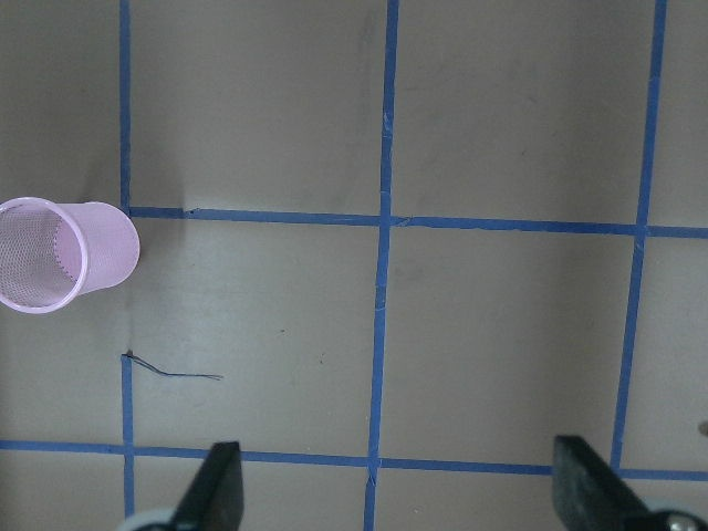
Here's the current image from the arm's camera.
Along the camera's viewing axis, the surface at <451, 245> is 48.4 centimeters out.
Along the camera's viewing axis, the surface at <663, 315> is 48.8 centimeters out.
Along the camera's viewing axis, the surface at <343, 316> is 49.4 centimeters out.
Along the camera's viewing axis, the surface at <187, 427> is 51.1 centimeters out.
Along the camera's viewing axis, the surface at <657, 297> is 48.6 centimeters out.
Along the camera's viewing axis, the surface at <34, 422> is 51.4 centimeters out.
